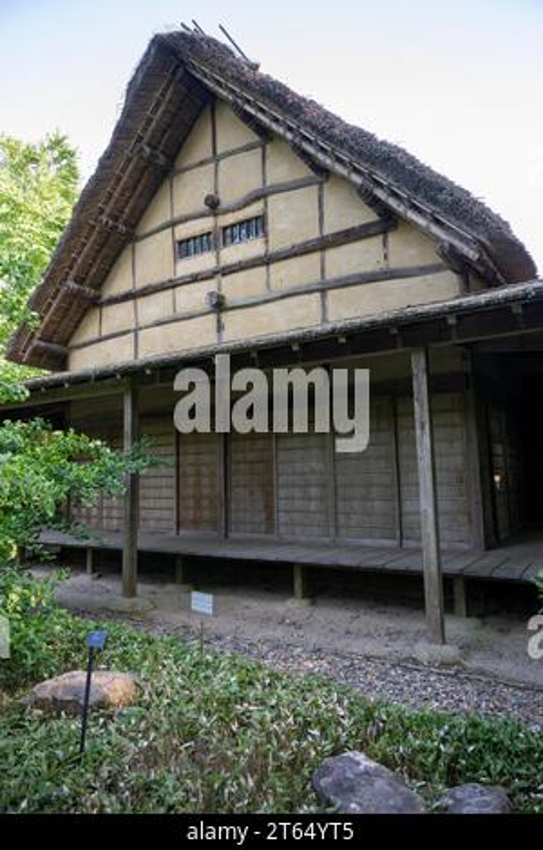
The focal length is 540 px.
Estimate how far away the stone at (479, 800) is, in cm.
274.2
